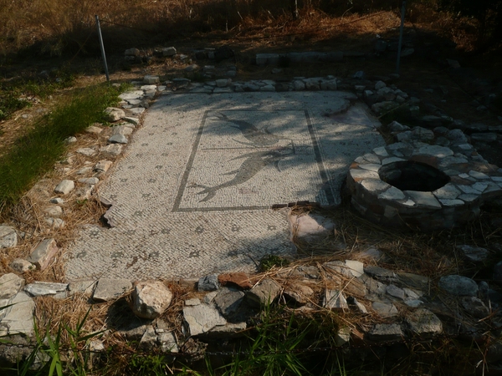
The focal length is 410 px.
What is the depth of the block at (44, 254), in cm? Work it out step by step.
Endpoints: (54, 239), (33, 264)
Real size ≈ 18.1 cm
Apparent size = √((54 - 33)² + (264 - 239)²) = 33 px
Depth = focal length · real size / apparent size = 410 · 18.1 / 33 = 224.9 cm
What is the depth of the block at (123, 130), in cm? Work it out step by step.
Endpoints: (113, 129), (133, 131)
Real size ≈ 19.9 cm
Apparent size = √((133 - 113)² + (131 - 129)²) = 20 px
Depth = focal length · real size / apparent size = 410 · 19.9 / 20 = 407.9 cm
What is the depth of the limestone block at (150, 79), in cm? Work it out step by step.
Endpoints: (143, 79), (159, 80)
Real size ≈ 20.5 cm
Apparent size = √((159 - 143)² + (80 - 79)²) = 16 px
Depth = focal length · real size / apparent size = 410 · 20.5 / 16 = 525.3 cm
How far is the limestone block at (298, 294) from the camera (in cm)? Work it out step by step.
Endpoints: (282, 293), (313, 293)
Real size ≈ 15.7 cm
Apparent size = 313 - 282 = 31 px
Depth = focal length · real size / apparent size = 410 · 15.7 / 31 = 207.6 cm
